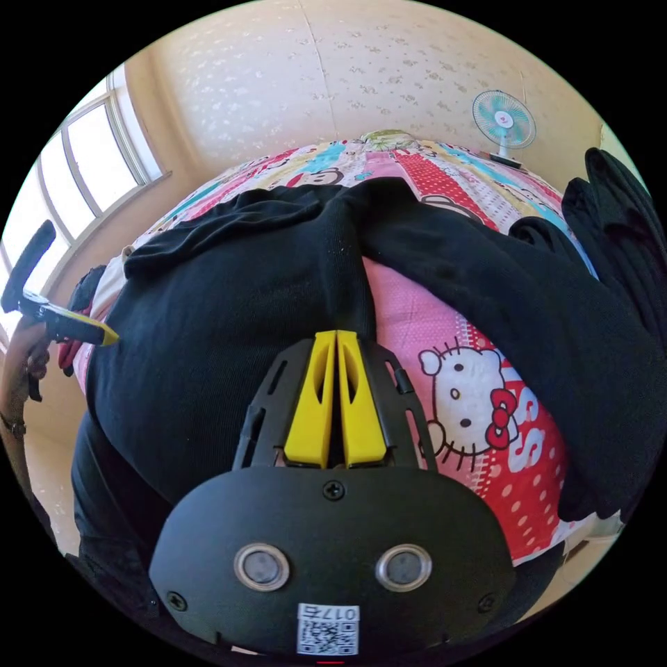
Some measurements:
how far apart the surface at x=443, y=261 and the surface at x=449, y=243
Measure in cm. 2.9 cm
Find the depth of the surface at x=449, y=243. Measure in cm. 15.7 cm
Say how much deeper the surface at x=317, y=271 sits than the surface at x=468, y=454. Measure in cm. 9.1 cm
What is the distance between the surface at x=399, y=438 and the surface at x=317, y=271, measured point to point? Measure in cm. 15.4 cm
